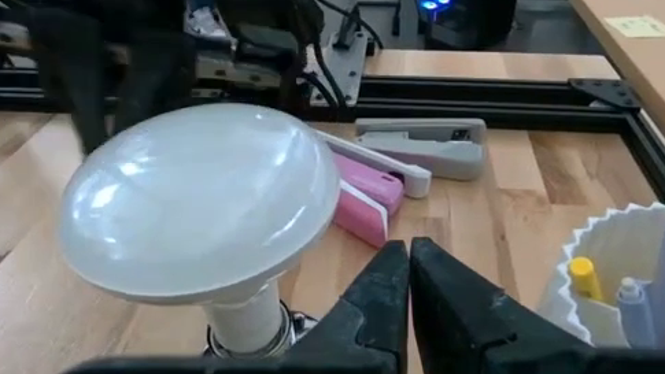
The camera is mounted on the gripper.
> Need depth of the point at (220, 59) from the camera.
25.2cm
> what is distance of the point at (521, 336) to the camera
5.9cm
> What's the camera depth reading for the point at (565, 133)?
43.8cm
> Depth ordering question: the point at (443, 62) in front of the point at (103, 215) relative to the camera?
No
